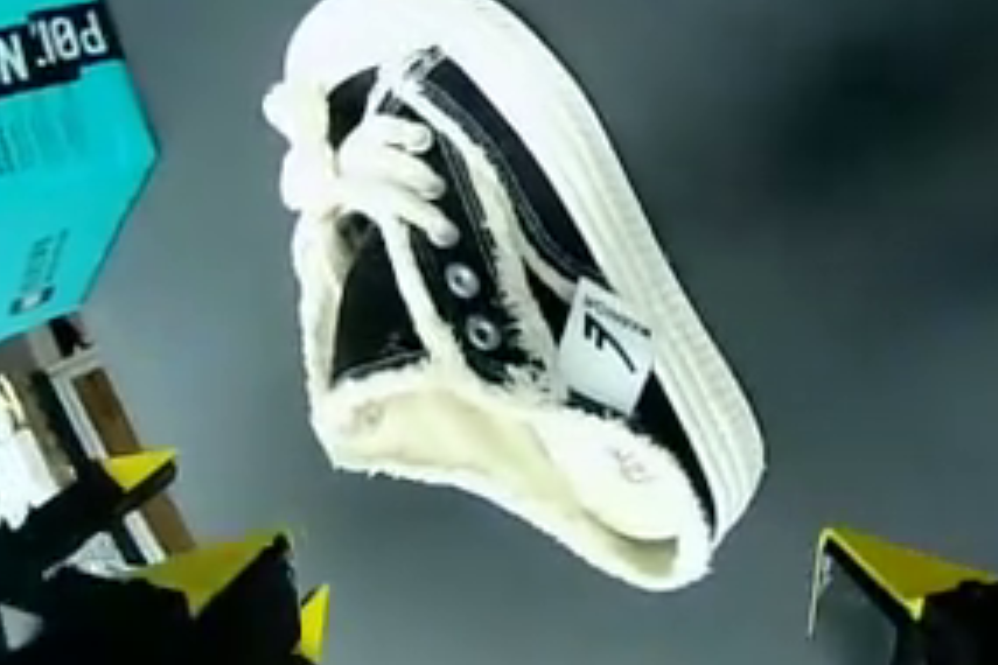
Which lies at the greater depth: the shoe or the teal shoebox? The teal shoebox.
0.06 metres wide hole, the shoe pass or not
True or false? False.
how far is the shoe @ (506, 292) from the teal shoebox @ (33, 166) in real life 0.373 metres.
